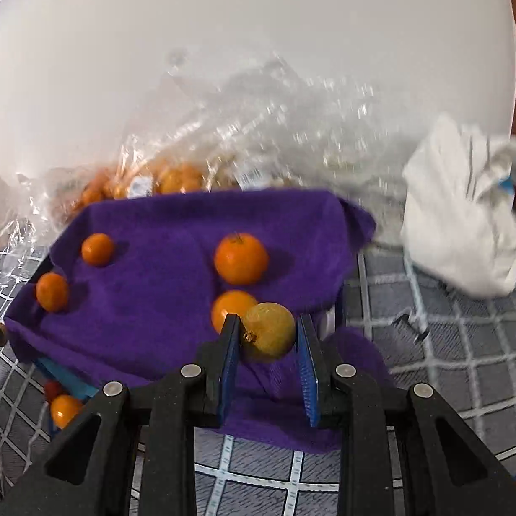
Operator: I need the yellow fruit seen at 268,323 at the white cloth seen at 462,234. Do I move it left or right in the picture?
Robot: Right
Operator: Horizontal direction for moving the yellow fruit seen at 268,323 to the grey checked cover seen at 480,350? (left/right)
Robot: Right
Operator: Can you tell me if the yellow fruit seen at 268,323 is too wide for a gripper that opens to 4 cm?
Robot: No
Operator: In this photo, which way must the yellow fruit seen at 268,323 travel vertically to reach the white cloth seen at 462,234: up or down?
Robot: Up
